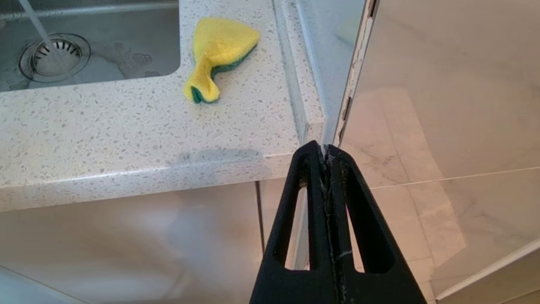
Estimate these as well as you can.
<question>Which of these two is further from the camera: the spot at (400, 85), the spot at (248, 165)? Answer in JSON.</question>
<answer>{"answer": "spot at (248, 165)"}</answer>
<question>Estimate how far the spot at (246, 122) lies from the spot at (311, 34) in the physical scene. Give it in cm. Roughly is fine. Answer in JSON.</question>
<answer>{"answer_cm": 9}</answer>
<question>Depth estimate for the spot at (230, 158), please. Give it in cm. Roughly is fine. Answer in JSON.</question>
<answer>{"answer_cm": 31}</answer>
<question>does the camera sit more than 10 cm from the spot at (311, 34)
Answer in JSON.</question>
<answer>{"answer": true}</answer>
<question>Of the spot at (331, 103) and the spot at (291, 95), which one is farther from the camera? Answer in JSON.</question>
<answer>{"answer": "spot at (291, 95)"}</answer>
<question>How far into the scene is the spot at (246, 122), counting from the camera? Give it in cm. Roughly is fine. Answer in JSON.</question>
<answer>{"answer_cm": 33}</answer>
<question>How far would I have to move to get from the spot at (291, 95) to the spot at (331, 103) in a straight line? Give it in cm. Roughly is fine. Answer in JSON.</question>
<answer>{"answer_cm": 8}</answer>
